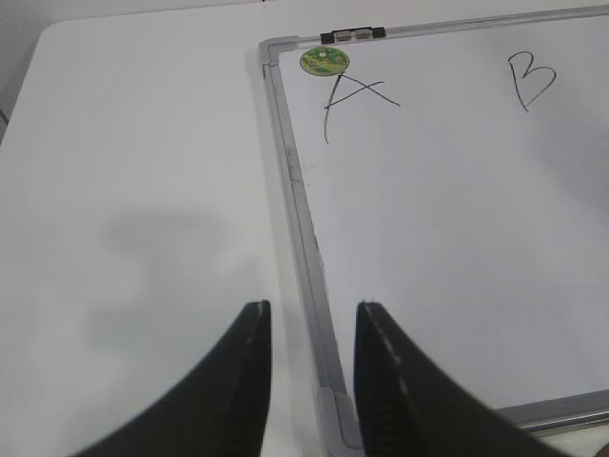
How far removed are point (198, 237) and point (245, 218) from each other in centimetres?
4.4

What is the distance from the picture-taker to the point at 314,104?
0.502m

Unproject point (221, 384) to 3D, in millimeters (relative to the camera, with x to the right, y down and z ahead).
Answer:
(-14, 29, 80)

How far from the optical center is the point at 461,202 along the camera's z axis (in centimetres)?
41.7

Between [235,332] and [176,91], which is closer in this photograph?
[235,332]

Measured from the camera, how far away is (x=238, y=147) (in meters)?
0.465

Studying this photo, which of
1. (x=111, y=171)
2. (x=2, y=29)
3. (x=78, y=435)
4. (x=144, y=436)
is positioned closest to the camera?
(x=144, y=436)

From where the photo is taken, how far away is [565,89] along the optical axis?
1.683ft

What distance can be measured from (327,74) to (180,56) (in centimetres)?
18.0

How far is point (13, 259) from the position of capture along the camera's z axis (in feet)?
1.266

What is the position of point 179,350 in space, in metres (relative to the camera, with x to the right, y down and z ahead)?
(-0.090, 0.099, 0.337)

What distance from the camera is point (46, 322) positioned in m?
0.351

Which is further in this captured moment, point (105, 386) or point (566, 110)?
point (566, 110)

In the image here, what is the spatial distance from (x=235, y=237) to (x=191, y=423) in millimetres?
332

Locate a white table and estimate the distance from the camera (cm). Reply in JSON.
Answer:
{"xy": [144, 190], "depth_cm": 43.1}

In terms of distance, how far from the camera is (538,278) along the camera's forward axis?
1.210 ft

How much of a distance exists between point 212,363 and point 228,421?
0.019 meters

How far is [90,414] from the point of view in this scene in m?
0.310
